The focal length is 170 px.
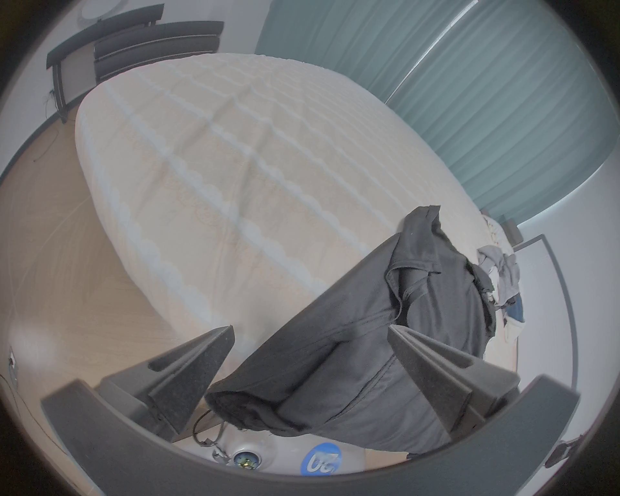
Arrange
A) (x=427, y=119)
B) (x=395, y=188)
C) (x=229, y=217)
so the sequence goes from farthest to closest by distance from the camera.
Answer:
(x=427, y=119), (x=395, y=188), (x=229, y=217)

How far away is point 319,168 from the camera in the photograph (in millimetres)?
223

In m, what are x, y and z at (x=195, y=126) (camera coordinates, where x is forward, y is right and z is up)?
(0.161, -0.148, 0.157)

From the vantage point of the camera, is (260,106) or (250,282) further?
(260,106)

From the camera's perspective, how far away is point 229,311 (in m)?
0.12

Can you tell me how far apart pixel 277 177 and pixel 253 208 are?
0.06m

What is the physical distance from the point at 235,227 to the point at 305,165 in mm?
132

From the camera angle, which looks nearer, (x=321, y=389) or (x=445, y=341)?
(x=321, y=389)

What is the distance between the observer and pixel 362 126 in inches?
15.16

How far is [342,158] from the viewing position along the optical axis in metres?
0.26

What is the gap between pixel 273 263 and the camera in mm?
144

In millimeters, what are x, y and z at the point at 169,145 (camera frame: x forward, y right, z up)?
(137, -161, 118)

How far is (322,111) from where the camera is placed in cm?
31.9

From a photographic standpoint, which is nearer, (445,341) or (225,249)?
(225,249)

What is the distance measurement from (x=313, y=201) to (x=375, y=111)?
707 mm

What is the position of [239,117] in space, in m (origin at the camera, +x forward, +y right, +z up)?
(0.201, -0.105, 0.197)

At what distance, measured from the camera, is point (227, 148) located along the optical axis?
171 millimetres

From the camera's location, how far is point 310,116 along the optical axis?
0.28m

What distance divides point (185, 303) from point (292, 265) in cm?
9.5

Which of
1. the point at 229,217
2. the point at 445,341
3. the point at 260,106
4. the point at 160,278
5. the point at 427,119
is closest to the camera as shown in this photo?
the point at 160,278

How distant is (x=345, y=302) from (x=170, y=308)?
0.15 m

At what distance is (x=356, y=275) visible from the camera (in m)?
0.16

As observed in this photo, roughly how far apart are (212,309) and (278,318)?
5.2cm
